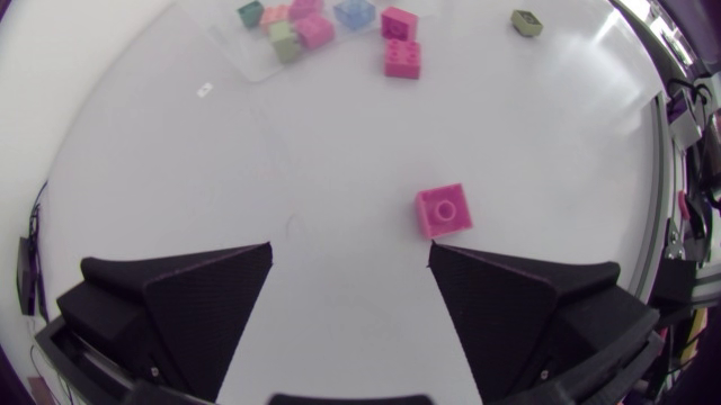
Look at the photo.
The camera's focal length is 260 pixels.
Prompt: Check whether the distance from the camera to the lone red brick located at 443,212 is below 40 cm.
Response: yes

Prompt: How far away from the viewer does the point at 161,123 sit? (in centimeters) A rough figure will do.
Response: 24 cm

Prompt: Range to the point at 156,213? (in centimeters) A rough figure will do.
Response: 20 cm

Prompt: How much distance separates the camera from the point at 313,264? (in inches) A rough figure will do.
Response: 7 in

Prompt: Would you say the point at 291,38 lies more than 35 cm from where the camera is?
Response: no

